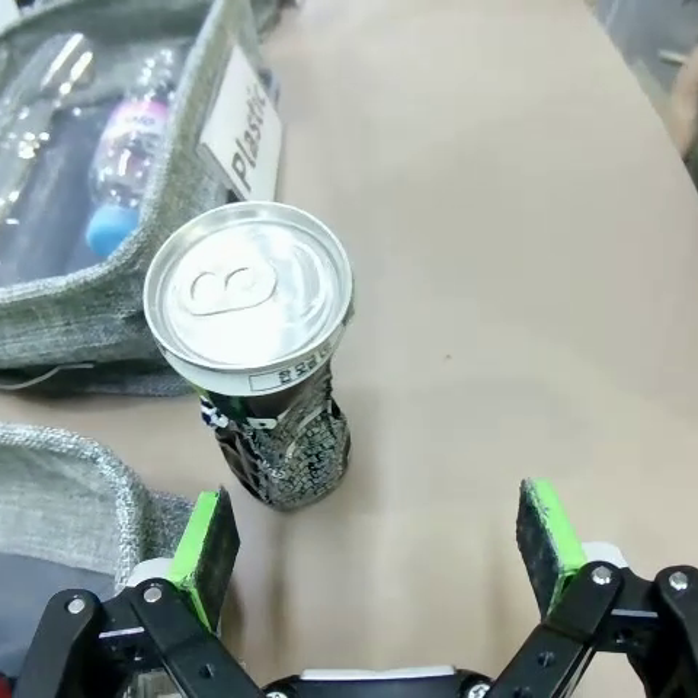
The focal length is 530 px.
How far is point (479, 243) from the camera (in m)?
0.299
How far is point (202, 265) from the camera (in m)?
0.134
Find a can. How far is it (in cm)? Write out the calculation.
Position in the image: (249, 290)
Endpoints: (197, 388), (353, 310)
Size in the image = √((353 − 197)² + (388 − 310)²) = 174 px
Actual size ≈ 4.3 cm
Distance = focal length × actual size ÷ size in the image = 530 × 4.3 ÷ 174 = 13.1 cm
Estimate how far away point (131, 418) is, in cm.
25.1
